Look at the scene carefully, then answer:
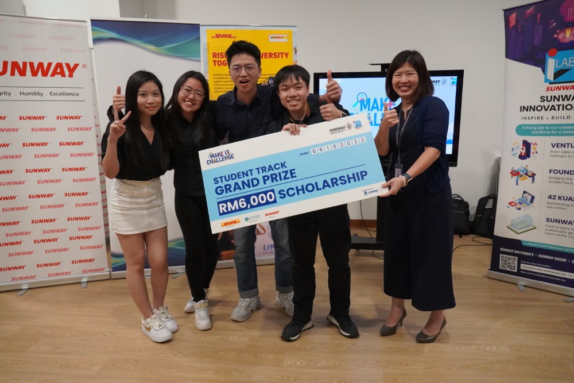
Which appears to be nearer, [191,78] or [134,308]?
[191,78]

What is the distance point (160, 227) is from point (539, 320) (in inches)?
96.3

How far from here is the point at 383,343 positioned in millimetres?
2322

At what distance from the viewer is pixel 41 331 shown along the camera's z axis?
255 centimetres

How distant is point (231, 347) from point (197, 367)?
244mm

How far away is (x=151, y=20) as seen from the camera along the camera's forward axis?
123 inches

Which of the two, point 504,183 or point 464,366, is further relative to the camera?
point 504,183

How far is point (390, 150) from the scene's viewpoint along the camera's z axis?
2268 millimetres

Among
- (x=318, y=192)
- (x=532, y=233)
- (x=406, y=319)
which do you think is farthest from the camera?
(x=532, y=233)

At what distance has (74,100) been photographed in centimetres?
313

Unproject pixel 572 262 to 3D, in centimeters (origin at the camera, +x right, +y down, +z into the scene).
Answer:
(207, 51, 295)

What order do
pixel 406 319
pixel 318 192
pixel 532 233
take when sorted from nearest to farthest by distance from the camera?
1. pixel 318 192
2. pixel 406 319
3. pixel 532 233

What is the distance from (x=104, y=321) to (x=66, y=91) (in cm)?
174

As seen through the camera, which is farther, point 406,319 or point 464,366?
point 406,319

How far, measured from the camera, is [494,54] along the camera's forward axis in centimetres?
441

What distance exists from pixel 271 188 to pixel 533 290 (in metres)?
2.30

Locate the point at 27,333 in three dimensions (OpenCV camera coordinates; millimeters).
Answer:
(-1616, 884, 2527)

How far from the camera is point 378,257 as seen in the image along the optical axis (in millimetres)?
3893

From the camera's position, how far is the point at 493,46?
4402mm

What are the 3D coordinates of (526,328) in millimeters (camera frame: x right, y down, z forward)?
(1467, 838, 2488)

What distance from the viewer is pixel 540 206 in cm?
303

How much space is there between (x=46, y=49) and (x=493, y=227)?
4.43 meters

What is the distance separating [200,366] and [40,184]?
2.02m
